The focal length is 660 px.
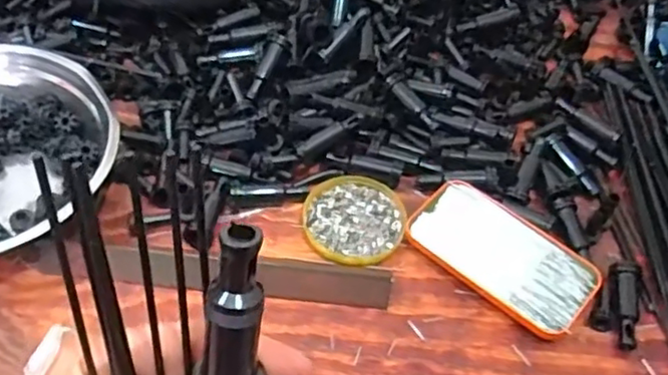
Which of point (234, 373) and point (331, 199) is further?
point (331, 199)

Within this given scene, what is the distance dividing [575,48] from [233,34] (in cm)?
36.2

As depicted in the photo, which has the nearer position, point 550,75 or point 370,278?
point 370,278

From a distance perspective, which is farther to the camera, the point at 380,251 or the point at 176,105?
the point at 176,105

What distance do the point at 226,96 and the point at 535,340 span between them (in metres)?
0.335

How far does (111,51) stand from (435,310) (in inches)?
15.88

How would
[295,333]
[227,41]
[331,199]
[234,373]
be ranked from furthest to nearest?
[227,41] → [331,199] → [295,333] → [234,373]

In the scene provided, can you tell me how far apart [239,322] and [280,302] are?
0.299m

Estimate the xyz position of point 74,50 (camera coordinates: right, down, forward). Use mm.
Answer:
(-255, -135, 646)

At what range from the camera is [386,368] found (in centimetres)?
47.0

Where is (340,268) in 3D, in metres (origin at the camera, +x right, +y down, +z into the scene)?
(0.005, 0.064, 0.522)

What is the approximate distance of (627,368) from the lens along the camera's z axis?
481 mm

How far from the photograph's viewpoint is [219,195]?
0.545 m

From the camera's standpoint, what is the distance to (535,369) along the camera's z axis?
18.74 inches

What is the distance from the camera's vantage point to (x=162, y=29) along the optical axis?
0.660 meters

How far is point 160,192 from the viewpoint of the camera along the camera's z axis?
550mm

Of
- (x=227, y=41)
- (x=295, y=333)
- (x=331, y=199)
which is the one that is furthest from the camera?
(x=227, y=41)

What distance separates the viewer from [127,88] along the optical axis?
625 mm

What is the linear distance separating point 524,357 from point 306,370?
0.291 m

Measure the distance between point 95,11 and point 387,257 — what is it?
397mm

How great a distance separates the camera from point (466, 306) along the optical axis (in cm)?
50.5

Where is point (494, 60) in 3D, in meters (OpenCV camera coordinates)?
(0.161, -0.127, 0.656)

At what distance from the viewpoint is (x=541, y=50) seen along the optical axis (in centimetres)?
69.9
